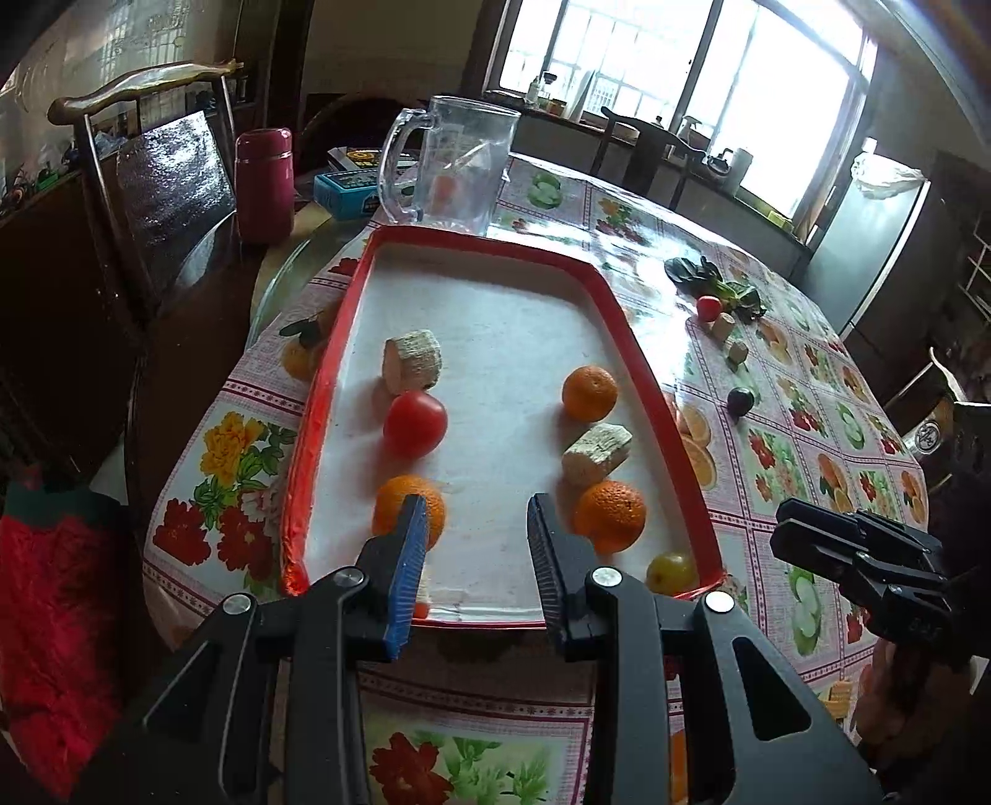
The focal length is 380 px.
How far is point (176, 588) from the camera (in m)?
0.126
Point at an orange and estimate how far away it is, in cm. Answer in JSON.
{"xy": [611, 513], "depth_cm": 16.5}
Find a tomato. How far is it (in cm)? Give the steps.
Pixel: (414, 428)
Edges: (398, 454), (430, 396)
Apparent span = sqrt((430 - 398)^2 + (454 - 396)^2) = 66 px
Real span: about 3.3 cm
Distance = focal length * real span / apparent span = 380 * 3.3 / 66 = 19.0 cm
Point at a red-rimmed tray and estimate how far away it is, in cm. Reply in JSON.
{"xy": [514, 317], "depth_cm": 29.5}
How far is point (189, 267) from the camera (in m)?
0.316
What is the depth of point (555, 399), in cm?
24.7
